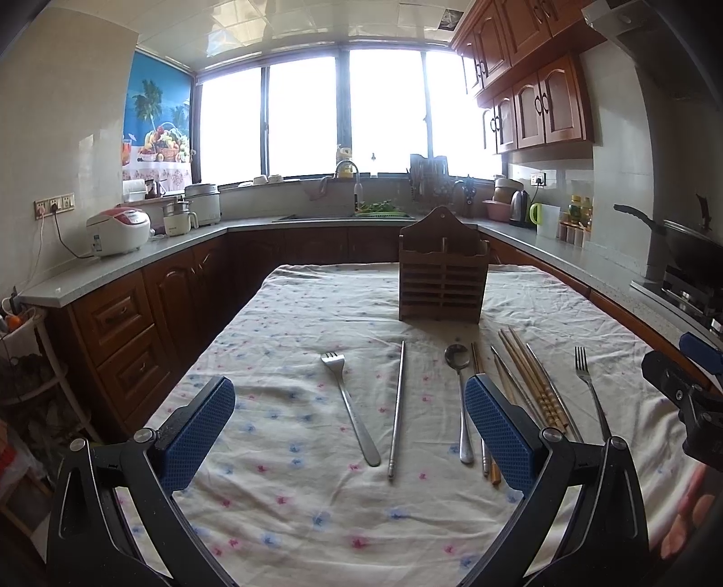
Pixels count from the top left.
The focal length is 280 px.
The spot at <205, 185> — depth in cm? Number only. Answer: 163.2
Tell me the distance from the viewpoint to the spot at <466, 421>. Report lengths in cm. Number only. Answer: 23.8
For this photo, is the spot at <223, 209> or the spot at <177, 240> closer to the camera? Answer: spot at <177, 240>
Need depth of the spot at <575, 204> from the camera. Report lengths in cm. Number only. Answer: 101.9
